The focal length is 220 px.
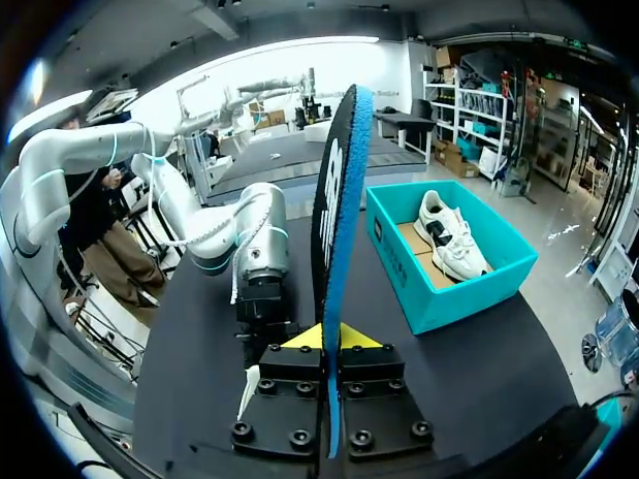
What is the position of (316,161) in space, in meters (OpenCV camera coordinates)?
(-0.023, -0.480, 1.280)

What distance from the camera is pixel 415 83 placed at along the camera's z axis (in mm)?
3392

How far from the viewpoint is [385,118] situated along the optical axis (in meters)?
3.020

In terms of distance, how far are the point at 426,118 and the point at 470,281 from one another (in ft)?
14.682

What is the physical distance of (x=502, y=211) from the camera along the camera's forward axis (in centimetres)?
193.3

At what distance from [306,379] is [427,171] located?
3495 mm

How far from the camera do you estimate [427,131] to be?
2776 mm

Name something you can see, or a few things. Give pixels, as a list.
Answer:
- insole (332, 218)

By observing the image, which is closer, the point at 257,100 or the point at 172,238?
the point at 172,238

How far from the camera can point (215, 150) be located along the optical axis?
11.038 ft

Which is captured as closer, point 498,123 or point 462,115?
point 498,123

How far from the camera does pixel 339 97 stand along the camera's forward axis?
3.304 meters

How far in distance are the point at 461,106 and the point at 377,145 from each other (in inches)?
105.70

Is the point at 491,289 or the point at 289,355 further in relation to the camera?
the point at 491,289

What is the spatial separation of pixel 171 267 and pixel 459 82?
4.812 m

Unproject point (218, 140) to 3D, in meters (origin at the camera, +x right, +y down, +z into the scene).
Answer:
(-1.913, -1.840, 3.451)

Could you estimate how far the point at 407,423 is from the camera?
4.6cm

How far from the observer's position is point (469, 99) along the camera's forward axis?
230.4 cm
